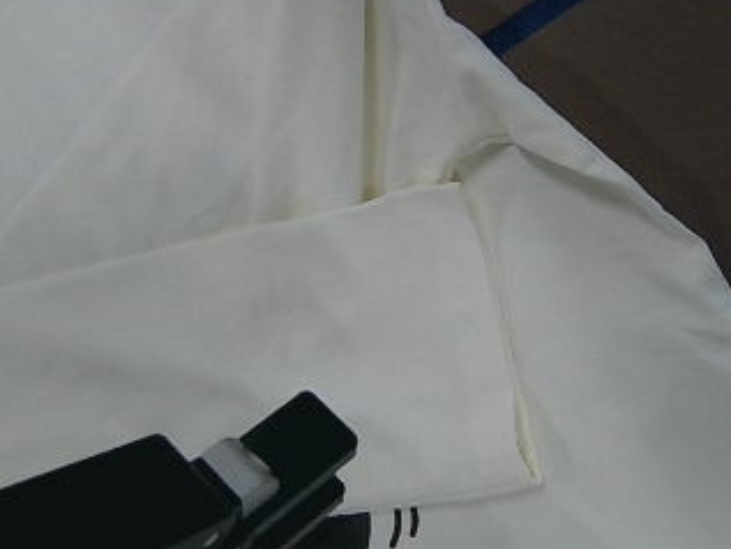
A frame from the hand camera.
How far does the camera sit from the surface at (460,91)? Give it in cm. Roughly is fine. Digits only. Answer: 38
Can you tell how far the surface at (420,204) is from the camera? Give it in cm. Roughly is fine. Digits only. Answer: 40
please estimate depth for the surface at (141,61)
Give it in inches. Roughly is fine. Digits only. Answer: 18
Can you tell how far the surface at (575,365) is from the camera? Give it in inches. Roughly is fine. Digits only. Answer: 15
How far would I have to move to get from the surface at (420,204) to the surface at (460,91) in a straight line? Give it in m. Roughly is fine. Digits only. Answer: 0.05
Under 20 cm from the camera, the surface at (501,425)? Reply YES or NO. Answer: NO
